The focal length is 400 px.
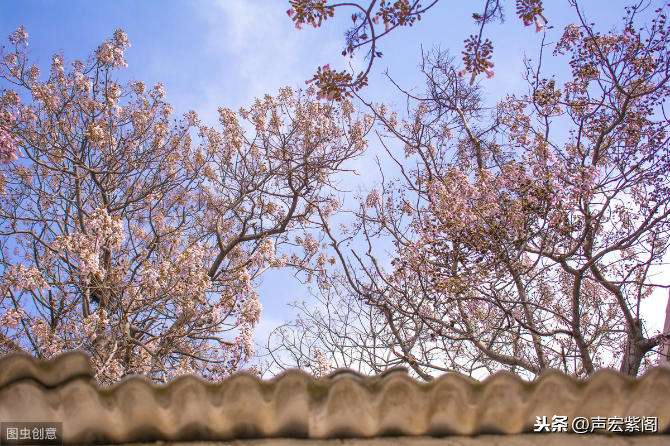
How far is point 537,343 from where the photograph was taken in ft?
19.2

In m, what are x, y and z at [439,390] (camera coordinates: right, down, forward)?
(0.52, 0.83, 2.01)

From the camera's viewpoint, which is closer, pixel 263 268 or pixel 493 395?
pixel 493 395

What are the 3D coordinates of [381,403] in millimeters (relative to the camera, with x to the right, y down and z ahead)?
(225, 879, 1975)

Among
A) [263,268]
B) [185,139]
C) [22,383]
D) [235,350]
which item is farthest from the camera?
[185,139]

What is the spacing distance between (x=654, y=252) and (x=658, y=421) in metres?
5.13

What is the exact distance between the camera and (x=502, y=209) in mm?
6293

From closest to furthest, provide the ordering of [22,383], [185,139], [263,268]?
1. [22,383]
2. [263,268]
3. [185,139]

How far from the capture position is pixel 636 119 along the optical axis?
21.1 feet

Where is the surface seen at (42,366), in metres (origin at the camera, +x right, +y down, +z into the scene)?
(-1.36, 0.67, 1.89)

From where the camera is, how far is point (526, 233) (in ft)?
19.2

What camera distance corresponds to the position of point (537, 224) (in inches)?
235

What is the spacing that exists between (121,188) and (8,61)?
3585 mm

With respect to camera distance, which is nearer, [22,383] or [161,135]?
[22,383]

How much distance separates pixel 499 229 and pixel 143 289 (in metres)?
5.84

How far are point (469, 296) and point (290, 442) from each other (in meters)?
4.70

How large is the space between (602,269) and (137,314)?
807 cm

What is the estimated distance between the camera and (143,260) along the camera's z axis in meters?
7.58

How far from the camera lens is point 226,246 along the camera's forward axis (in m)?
10.0

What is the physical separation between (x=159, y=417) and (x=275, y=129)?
8414 millimetres

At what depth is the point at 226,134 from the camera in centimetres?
1005

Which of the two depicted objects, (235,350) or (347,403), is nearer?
(347,403)

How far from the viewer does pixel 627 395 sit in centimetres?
206
